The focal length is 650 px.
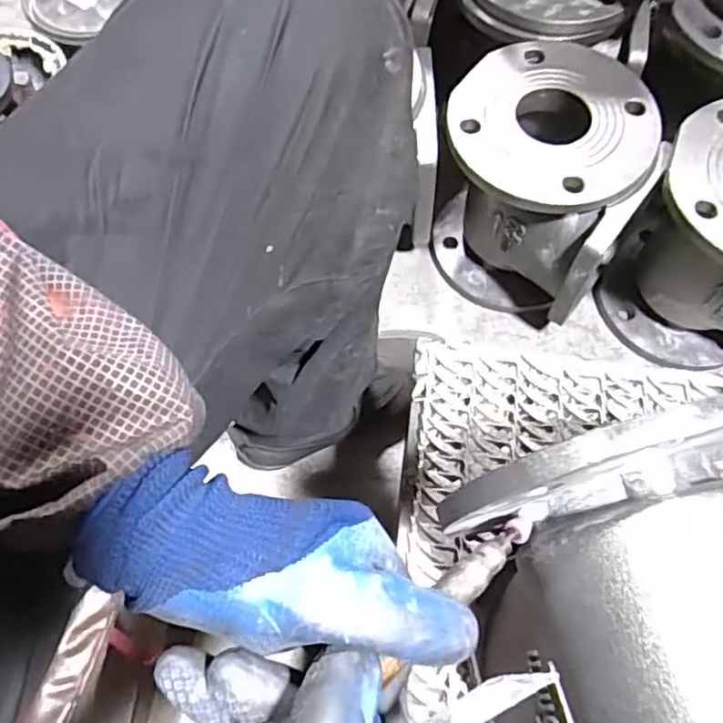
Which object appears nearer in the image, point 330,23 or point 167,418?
point 167,418

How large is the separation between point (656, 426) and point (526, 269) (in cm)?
39.6

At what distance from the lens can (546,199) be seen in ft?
1.76

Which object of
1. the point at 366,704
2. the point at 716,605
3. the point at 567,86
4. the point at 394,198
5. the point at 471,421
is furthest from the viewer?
the point at 567,86

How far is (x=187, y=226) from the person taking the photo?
0.27 metres

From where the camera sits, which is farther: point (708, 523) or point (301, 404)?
point (301, 404)

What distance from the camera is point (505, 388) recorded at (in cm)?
46.6

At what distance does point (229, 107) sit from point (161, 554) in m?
0.17

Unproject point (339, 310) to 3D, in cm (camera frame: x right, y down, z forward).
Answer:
(-1.2, -2.8, 35.5)

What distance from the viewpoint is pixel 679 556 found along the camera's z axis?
0.27 metres

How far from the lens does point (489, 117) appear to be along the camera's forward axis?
56.5 centimetres

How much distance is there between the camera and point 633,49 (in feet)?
2.01

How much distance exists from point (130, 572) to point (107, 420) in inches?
2.19

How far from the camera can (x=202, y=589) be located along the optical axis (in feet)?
0.75

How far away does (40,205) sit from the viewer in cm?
26.9

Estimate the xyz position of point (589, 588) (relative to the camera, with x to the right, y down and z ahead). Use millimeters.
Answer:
(98, 98, 279)

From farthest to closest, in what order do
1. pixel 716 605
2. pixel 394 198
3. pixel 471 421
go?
pixel 471 421 → pixel 394 198 → pixel 716 605

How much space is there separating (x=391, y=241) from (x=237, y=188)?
8.6 cm

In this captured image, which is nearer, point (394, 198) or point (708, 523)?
point (708, 523)

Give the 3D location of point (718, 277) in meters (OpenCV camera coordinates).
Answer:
(0.314, -0.074, 0.572)

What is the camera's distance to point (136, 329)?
26.1cm

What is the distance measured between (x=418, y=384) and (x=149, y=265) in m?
0.24

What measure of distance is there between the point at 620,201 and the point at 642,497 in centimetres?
32.9
